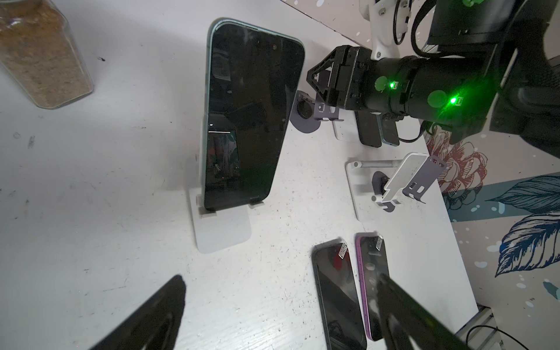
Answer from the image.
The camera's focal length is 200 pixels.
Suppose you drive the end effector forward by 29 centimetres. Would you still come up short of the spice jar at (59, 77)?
No
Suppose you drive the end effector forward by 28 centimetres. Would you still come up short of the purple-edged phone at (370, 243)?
No
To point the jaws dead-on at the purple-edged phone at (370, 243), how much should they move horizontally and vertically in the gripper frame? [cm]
Right 16.9 centimetres, down 18.3 centimetres
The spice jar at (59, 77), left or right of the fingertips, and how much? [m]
Left 0.191 metres
